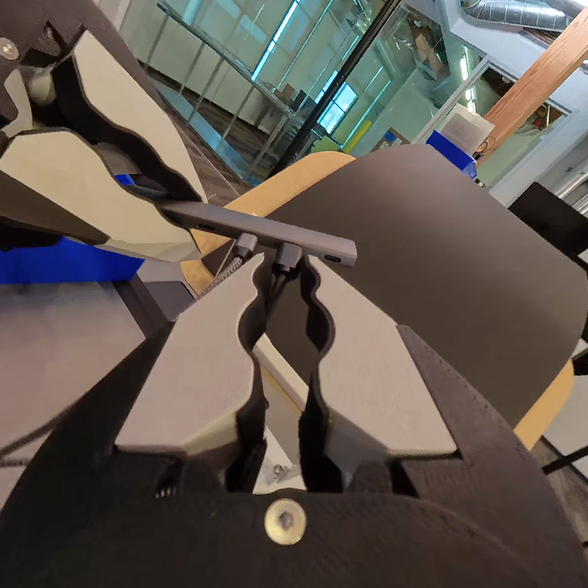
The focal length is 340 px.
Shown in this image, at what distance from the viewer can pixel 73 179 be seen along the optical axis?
0.392ft

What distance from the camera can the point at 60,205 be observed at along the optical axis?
11.6 cm

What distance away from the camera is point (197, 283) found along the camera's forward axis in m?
0.30

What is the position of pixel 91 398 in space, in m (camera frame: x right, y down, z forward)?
(-0.044, 0.022, 0.071)

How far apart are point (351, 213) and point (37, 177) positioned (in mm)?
287

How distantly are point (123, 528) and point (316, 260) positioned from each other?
0.311 ft

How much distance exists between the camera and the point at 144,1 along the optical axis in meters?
4.00

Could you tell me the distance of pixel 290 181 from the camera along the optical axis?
360 millimetres

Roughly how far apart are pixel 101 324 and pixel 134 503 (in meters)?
0.41

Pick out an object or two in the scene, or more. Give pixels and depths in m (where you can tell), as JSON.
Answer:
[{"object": "grey plug", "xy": [289, 252], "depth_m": 0.150}, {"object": "smooth black cable", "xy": [274, 298]}, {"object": "braided grey cable", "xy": [230, 272]}]

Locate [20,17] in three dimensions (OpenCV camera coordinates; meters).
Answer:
(-0.088, -0.089, 0.103)

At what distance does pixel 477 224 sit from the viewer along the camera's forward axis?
0.41m

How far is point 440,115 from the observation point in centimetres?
356.0

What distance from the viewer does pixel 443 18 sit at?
10.984 feet
